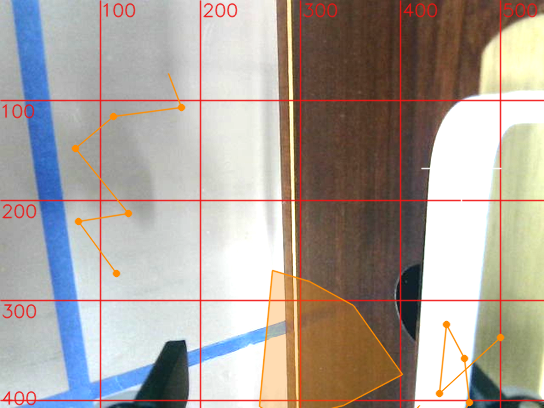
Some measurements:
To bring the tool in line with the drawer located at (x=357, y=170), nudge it right.
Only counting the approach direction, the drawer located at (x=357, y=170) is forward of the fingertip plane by 1.6 inches.
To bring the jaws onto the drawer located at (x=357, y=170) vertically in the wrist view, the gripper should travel 2.8 inches up.
